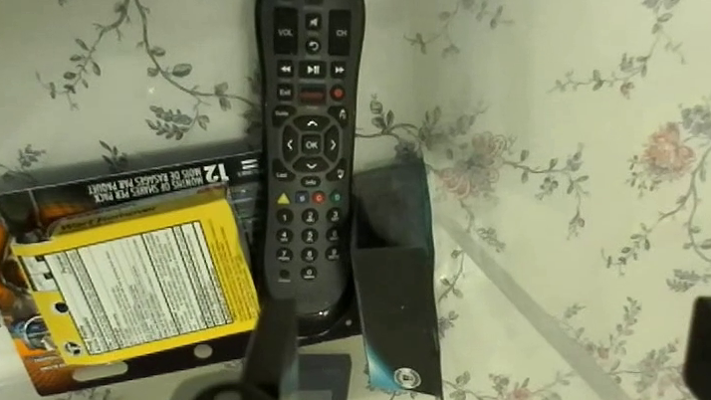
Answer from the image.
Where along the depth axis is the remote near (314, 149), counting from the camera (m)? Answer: 0.367 meters
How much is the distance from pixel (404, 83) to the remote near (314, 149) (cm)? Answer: 6.7 centimeters
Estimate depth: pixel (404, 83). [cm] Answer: 39.6 centimeters
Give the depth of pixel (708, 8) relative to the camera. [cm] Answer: 39.8 centimeters
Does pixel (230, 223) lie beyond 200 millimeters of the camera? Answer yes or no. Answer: yes
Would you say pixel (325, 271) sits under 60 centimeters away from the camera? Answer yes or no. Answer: yes
